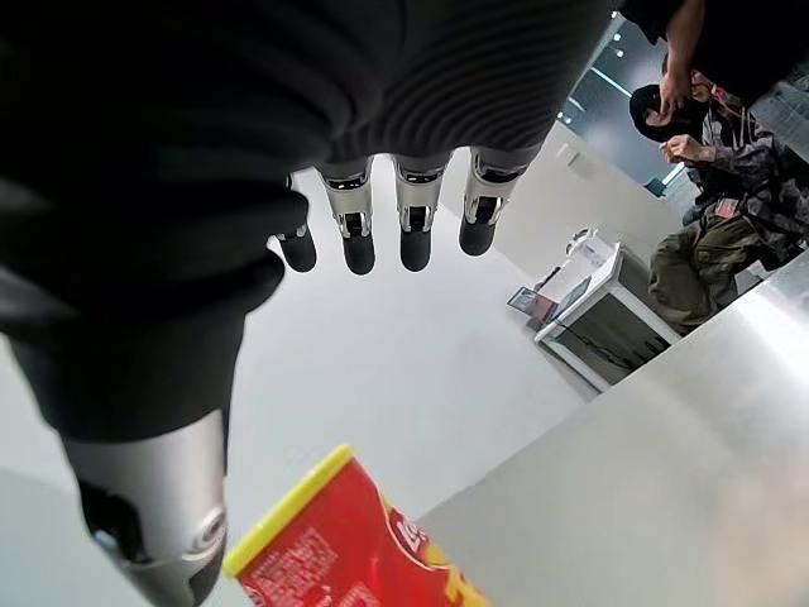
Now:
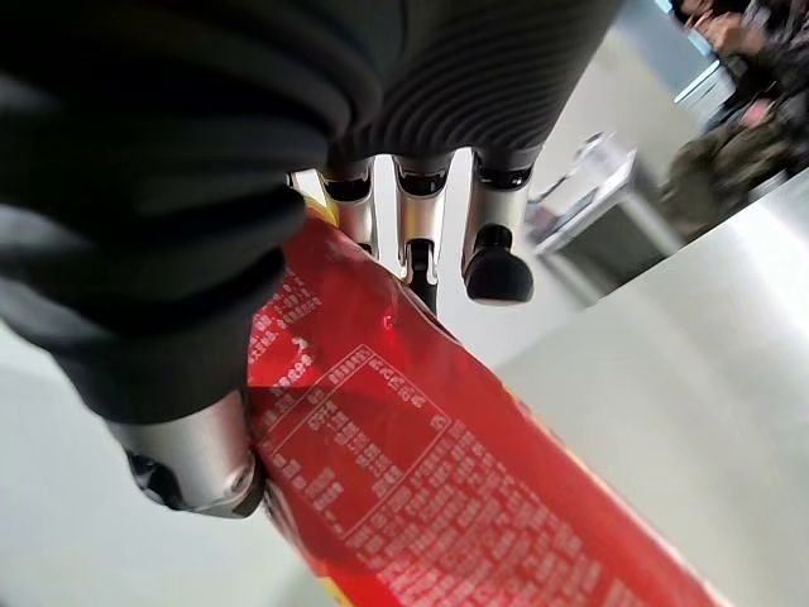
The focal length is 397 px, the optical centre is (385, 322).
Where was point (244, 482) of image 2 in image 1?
on the gripper
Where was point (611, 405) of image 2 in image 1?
[562, 519]
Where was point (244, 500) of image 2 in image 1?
on the gripper
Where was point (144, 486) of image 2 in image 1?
on the gripper
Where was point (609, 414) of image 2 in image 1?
[560, 529]
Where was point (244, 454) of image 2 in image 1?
on the gripper
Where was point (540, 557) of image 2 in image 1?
out of view
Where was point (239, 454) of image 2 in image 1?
on the gripper
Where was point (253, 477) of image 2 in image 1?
on the gripper
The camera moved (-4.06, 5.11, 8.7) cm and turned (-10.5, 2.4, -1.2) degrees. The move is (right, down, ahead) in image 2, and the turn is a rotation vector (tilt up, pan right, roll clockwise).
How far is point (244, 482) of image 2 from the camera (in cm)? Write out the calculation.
Match in image 1: it moves with the camera, so can't triangulate
Estimated depth ≈ 8.0 cm
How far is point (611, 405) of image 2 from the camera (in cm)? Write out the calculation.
Match in image 1: (562, 519)
Lens distortion: small
With the camera's turn undone = (562, 519) rotated by (10.5, -2.4, 1.2) degrees = (528, 436)
Disparity in x = 528 − 611 = -83 px
Pixels from centre = 528 − 385 = 143 px
Depth = (focal length × move right − pixels from centre × move ahead) ÷ disparity = (397 × (-4.06) − 143 × 8.7) ÷ (-83) = (-1611.82 − 1244.1) ÷ (-83) = -2855.92 ÷ (-83) = 34.4 cm
